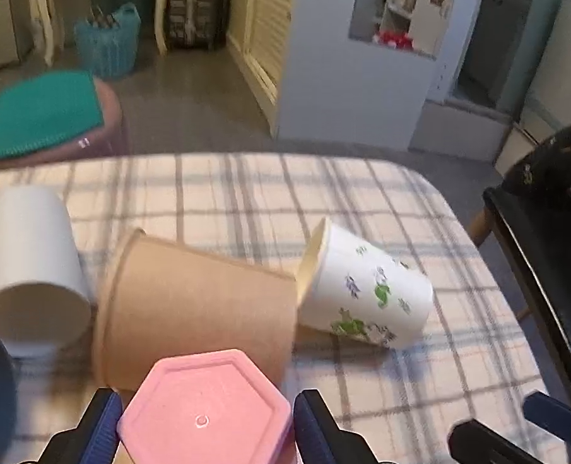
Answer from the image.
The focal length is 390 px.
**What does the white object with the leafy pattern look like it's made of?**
It looks like it's made of paper or thin card.

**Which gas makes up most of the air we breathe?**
Nitrogen

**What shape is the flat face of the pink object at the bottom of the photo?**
Hexagon

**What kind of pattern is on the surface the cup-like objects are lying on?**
A pale plaid with dark lines

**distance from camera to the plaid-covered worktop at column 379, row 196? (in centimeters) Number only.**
39.1

